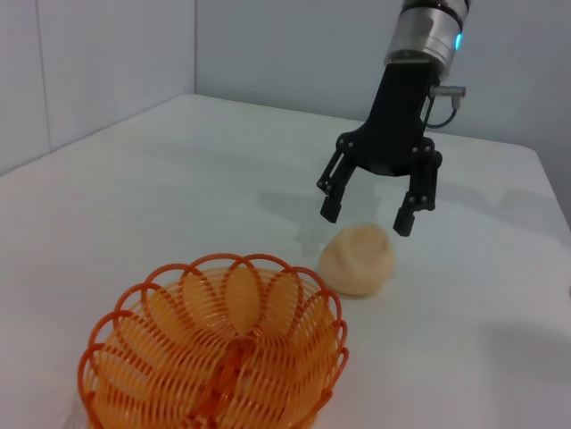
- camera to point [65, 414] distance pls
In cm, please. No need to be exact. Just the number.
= 31
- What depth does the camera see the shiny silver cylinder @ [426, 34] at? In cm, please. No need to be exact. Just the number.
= 43
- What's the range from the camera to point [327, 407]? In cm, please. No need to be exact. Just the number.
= 33
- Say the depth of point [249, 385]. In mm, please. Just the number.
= 324
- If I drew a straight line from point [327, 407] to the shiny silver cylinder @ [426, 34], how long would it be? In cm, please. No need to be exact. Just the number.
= 29
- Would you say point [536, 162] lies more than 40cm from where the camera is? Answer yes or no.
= yes
